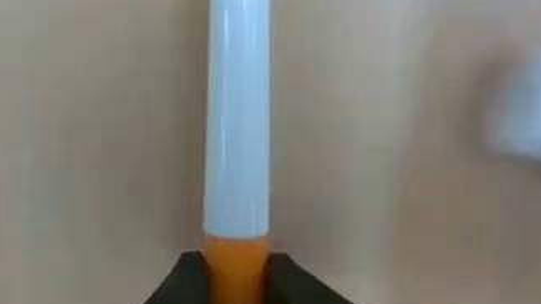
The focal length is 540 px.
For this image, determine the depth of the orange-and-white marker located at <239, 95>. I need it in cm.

9.5

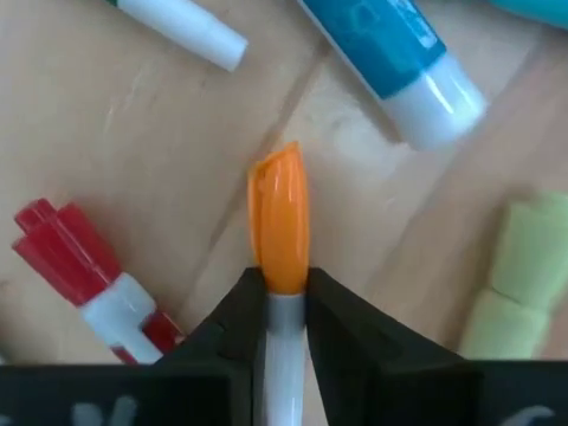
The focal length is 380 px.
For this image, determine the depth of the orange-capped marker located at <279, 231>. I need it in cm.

9.5

